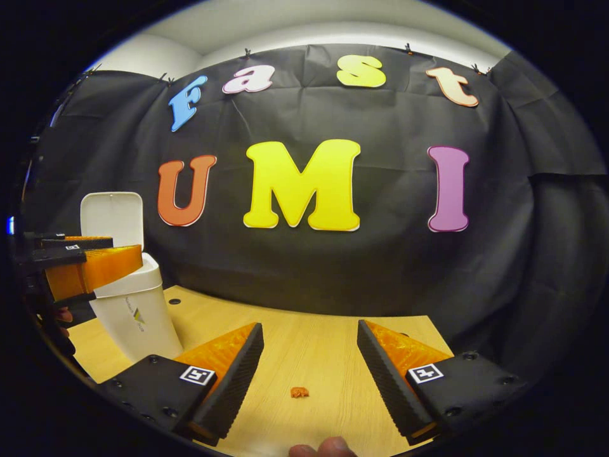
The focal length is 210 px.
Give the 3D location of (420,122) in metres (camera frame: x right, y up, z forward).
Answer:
(0.371, 0.393, 0.490)

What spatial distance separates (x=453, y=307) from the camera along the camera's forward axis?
1.705 ft

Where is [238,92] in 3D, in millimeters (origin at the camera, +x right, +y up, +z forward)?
(-268, 615, 599)

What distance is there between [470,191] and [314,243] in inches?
20.46

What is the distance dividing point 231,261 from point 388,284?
1.691 feet

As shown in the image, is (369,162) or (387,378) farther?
(369,162)

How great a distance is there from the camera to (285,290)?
638 mm

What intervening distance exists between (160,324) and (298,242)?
45.0 centimetres

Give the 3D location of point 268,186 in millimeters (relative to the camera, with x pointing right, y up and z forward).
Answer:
(-107, 143, 585)

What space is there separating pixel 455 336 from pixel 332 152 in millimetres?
901

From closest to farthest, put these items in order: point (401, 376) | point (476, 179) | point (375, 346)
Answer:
1. point (401, 376)
2. point (375, 346)
3. point (476, 179)

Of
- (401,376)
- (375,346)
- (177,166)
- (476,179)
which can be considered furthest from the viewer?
(177,166)

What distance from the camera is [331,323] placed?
0.593 metres

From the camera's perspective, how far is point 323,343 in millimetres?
484

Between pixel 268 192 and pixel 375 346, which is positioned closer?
pixel 375 346

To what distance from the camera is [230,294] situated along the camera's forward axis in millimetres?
694

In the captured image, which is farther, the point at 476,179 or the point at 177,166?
the point at 177,166

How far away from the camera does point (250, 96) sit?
0.595 m

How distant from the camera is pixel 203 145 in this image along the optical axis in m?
0.624

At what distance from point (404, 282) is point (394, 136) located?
19.88 inches

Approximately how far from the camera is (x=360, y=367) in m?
0.372

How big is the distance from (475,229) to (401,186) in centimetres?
29.7

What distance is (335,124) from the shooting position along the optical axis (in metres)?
0.542
